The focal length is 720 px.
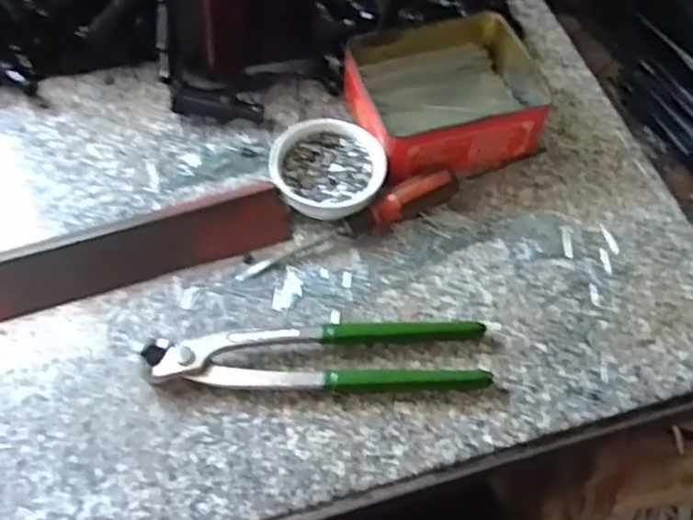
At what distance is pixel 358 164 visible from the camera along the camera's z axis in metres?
0.483

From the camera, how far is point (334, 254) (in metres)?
0.468

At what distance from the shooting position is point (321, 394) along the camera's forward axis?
417 millimetres

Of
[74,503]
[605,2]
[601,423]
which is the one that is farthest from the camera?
[605,2]

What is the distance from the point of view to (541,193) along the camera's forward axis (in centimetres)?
50.2

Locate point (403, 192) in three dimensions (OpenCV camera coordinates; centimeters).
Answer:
(3.8, -4.4, 47.1)

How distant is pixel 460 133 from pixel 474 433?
197 millimetres

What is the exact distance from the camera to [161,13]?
21.10 inches

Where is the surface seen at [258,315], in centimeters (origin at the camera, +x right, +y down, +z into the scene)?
(-5.4, 3.4, 44.2)

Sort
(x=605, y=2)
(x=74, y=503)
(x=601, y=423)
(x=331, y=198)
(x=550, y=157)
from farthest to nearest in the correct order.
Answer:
(x=605, y=2) → (x=550, y=157) → (x=331, y=198) → (x=601, y=423) → (x=74, y=503)

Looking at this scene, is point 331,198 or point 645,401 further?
point 331,198

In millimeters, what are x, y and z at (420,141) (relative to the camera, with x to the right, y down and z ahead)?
(49, -79, 475)

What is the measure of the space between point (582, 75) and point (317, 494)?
381mm

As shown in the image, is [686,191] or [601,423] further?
[686,191]

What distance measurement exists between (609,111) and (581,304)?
175mm

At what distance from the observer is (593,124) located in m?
0.540

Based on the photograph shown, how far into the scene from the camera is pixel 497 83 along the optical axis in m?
0.555

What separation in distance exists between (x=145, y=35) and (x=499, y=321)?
0.331 m

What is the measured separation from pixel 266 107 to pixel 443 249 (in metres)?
0.174

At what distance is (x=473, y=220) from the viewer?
48.3 centimetres

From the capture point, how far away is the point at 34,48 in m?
0.539

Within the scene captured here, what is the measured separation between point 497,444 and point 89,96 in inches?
14.97

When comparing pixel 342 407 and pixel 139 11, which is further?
pixel 139 11
